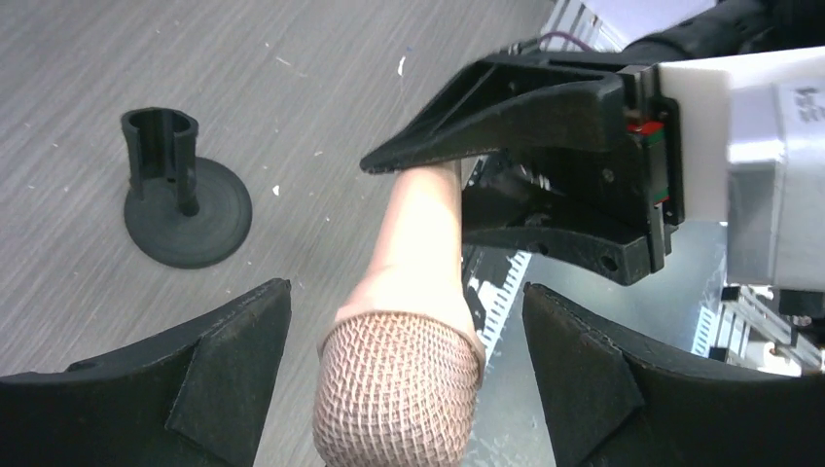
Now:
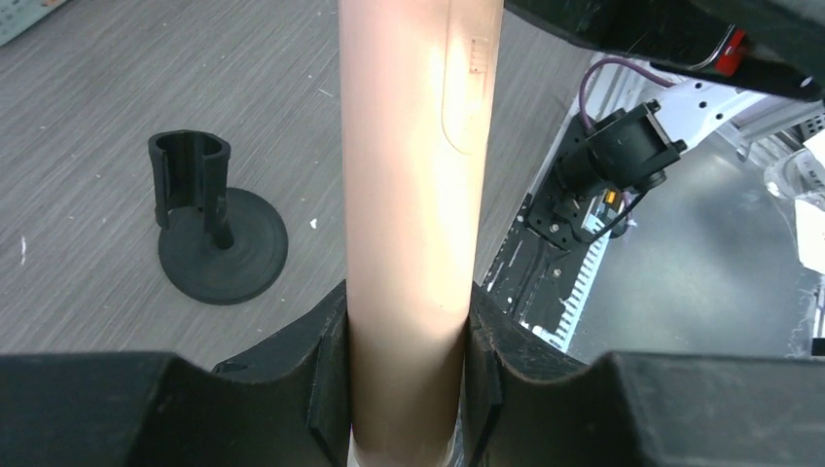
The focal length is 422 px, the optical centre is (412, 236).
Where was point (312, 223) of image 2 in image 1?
[275, 190]
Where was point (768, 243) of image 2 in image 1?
hidden
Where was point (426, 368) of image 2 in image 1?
moved
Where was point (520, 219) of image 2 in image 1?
[472, 182]
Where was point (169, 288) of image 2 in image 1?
[138, 254]
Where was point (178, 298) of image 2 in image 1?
[147, 263]
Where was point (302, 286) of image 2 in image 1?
[267, 249]
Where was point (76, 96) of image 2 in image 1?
[22, 62]
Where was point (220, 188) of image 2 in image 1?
[189, 162]
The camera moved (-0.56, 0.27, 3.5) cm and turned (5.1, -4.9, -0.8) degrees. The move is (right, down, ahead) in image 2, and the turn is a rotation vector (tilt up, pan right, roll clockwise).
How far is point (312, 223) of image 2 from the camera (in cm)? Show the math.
Match in image 1: (275, 190)
Lens distortion: small
Without the rotation = (275, 190) rotated by (-5.1, 4.9, 0.8) degrees = (315, 227)
Shift in y = 227 - 223 = 4 px, too small to triangulate
Estimated depth: about 43.3 cm
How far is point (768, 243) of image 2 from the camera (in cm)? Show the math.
Match in image 1: hidden, so can't triangulate
Estimated depth: about 64.8 cm
